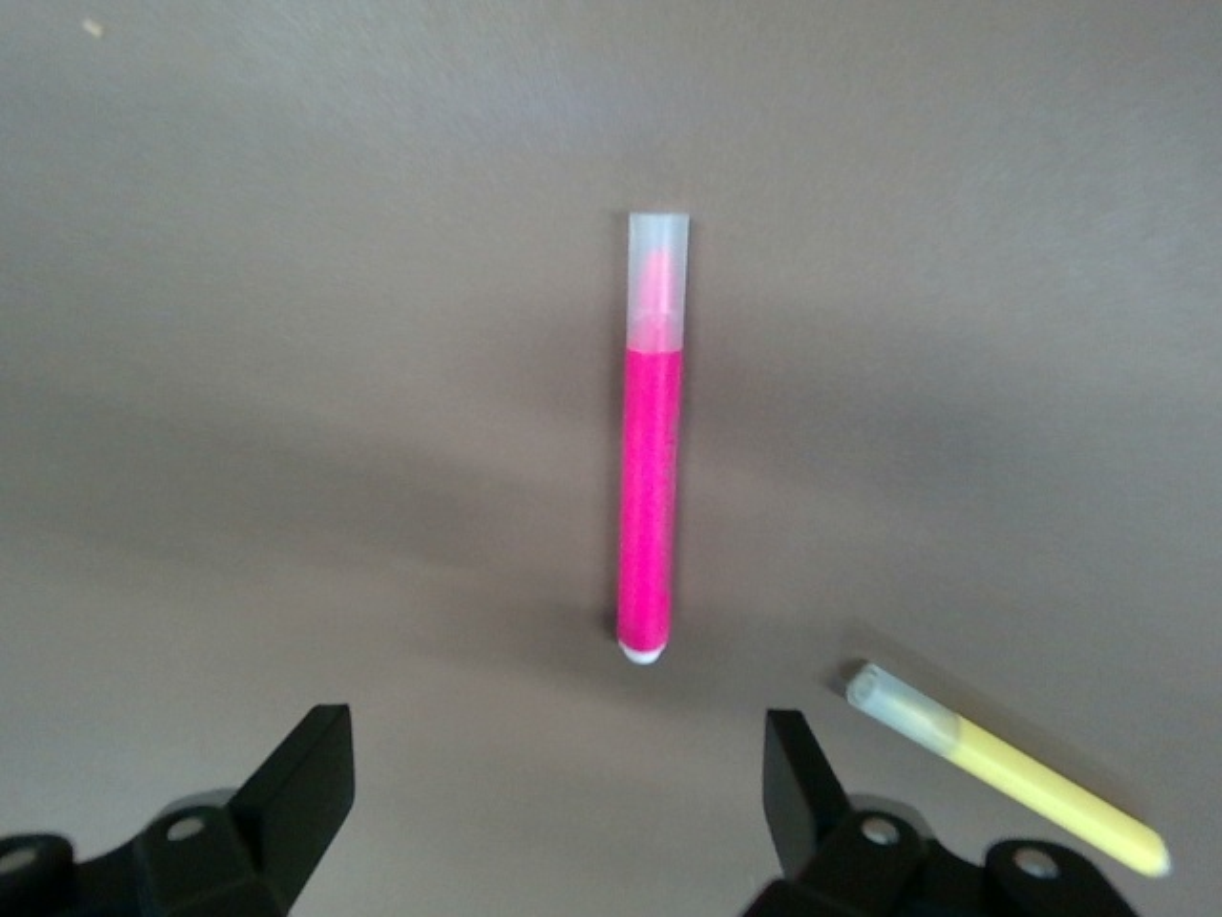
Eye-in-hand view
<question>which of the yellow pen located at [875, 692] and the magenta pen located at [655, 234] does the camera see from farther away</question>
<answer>the yellow pen</answer>
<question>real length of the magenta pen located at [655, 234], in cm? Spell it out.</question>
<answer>thirteen centimetres</answer>
